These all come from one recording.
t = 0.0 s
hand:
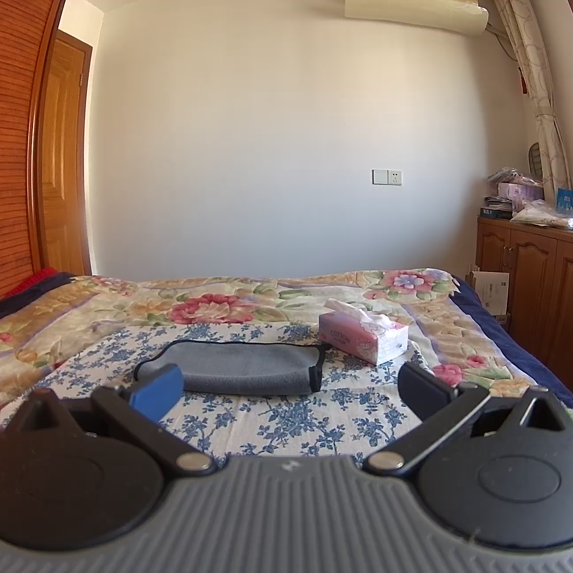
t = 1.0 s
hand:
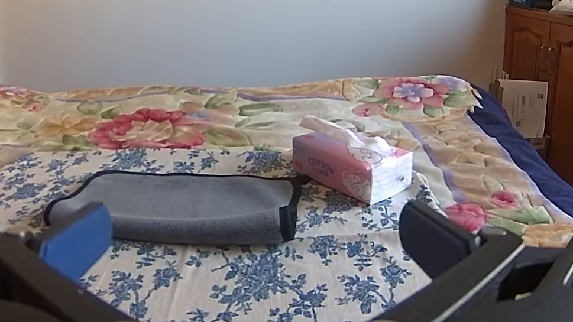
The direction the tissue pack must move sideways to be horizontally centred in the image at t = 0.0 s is left.
